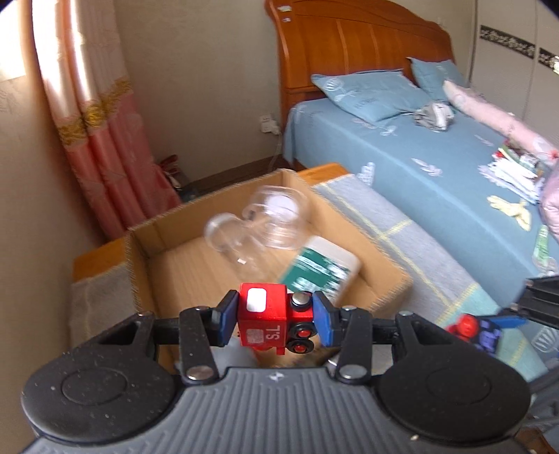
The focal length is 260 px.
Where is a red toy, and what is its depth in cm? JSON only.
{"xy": [272, 317], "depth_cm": 12.6}
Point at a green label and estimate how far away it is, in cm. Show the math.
Location: (313, 271)
Endpoints: (292, 265), (339, 290)
Span in the image = sqrt((339 - 292)^2 + (290 - 265)^2) = 53 px
True span: about 5.5 cm
Depth = focal length * true span / span in the image = 260 * 5.5 / 53 = 27.0 cm
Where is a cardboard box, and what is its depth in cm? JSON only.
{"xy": [177, 273], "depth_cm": 32.2}
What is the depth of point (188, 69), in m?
0.967
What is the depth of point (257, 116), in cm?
130.3
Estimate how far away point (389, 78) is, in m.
1.173
